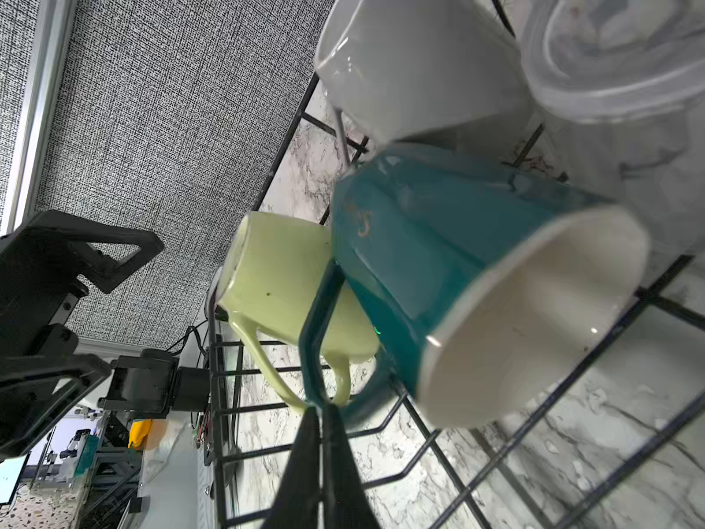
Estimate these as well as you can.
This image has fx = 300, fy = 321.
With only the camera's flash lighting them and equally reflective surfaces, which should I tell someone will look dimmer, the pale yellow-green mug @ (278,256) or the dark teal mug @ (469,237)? The pale yellow-green mug.
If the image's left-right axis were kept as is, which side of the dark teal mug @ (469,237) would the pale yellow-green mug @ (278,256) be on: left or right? Left.
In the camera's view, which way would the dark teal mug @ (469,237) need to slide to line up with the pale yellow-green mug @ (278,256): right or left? Left.
